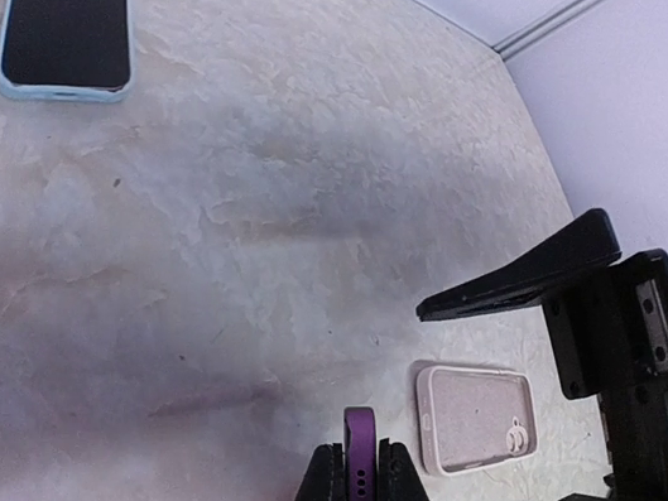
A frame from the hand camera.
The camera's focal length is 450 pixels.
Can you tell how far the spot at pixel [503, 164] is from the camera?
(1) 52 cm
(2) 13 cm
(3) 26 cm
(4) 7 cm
(1)
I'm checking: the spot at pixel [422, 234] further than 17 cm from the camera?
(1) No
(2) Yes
(2)
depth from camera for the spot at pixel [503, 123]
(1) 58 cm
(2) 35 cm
(1)
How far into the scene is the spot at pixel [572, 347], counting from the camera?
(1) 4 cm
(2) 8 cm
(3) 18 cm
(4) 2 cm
(3)
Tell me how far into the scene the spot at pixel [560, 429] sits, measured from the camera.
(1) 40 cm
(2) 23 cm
(1)
